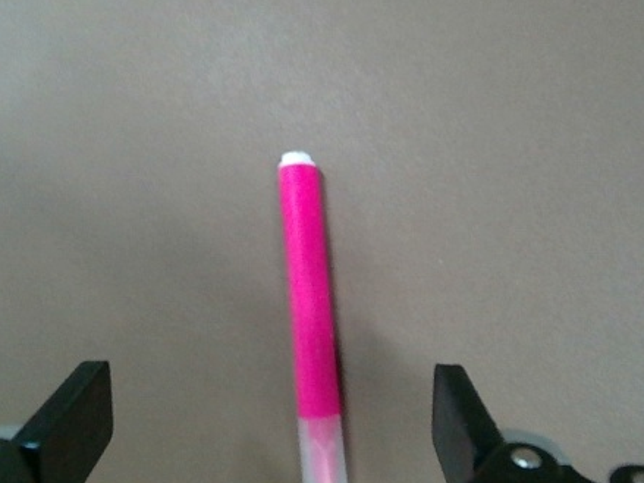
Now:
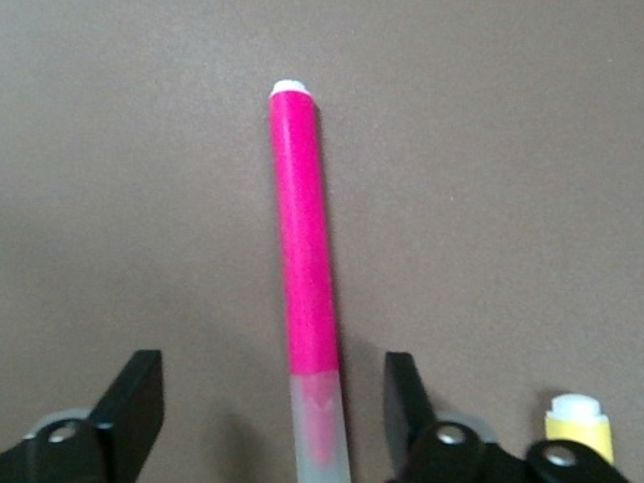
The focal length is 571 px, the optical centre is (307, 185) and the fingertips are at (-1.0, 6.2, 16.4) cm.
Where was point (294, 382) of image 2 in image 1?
[301, 424]
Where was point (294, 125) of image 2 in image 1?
[300, 195]
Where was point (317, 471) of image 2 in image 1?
out of view
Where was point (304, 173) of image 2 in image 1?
[310, 238]
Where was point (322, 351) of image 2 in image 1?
[325, 397]
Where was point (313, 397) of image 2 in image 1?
[318, 439]
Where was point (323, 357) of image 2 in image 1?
[327, 402]
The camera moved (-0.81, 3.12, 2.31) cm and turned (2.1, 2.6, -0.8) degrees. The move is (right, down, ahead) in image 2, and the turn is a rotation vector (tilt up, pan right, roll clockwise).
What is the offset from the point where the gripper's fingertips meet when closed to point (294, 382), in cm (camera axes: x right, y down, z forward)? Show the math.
Same point in image 1: (301, 424)
Lens distortion: small
Corrected for the turn = (301, 424) rotated by (-2.1, -2.6, 0.8) degrees = (271, 449)
Parallax in y = 449 - 382 = 67 px
Pixels from centre = 449 - 185 = 264 px
Depth = (focal length * move down - pixels from centre * move ahead) / parallax = (571 * 3.12 - 264 * 2.31) / 67 = (1781.52 - 609.84) / 67 = 1171.68 / 67 = 17.5 cm
Right of the camera = (x - centre x) * depth / focal length = (294 - 307) * 17.5 / 571 = -0.4 cm
Down from the camera = (y - centre y) * depth / focal length = (382 - 185) * 17.5 / 571 = 6.0 cm
Offset = (right, down, depth) - fingertips = (-0.4, 6.0, 17.5) - (-1.0, 6.2, 16.4) = (0.6, -0.2, 1.1) cm
Would closing now pinch that exact spot? maybe
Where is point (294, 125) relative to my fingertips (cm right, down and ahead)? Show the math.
Same point in image 1: (300, 195)
Lens distortion: small
Corrected for the turn = (300, 195) rotated by (-2.1, -2.6, 0.8) degrees = (274, 216)
Parallax in y = 216 - 125 = 91 px
Pixels from centre = 216 - 185 = 31 px
Depth = (focal length * move down - pixels from centre * move ahead) / parallax = (571 * 3.12 - 31 * 2.31) / 91 = (1781.52 - 71.61) / 91 = 1709.91 / 91 = 18.8 cm
Right of the camera = (x - centre x) * depth / focal length = (294 - 307) * 18.8 / 571 = -0.4 cm
Down from the camera = (y - centre y) * depth / focal length = (125 - 185) * 18.8 / 571 = -2.0 cm
Offset = (right, down, depth) - fingertips = (-0.4, -2.0, 18.8) - (-1.0, 6.2, 16.4) = (0.6, -8.2, 2.4) cm
Would closing now pinch that exact spot? no
